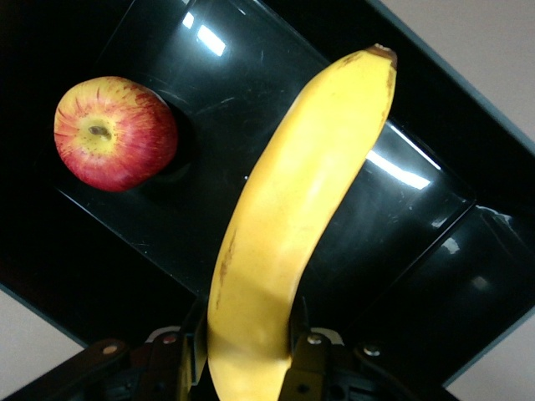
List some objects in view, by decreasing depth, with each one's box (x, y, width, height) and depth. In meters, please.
- black plastic bin: [0, 0, 535, 383], 0.259 m
- red apple: [54, 77, 124, 114], 0.192 m

